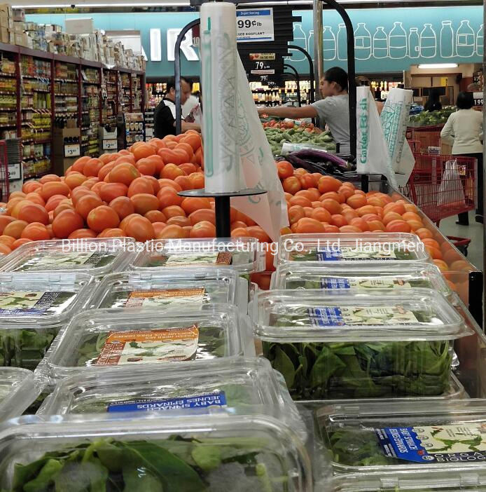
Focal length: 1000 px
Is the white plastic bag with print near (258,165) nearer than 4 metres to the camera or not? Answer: Yes.
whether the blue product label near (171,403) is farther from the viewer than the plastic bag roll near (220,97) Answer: No.
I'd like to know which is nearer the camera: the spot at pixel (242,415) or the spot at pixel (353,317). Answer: Going with the spot at pixel (242,415).
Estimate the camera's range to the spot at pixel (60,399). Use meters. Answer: The camera is 1.032 metres from the spot at pixel (60,399).
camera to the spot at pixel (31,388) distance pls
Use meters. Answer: I'd say 1.069 metres.
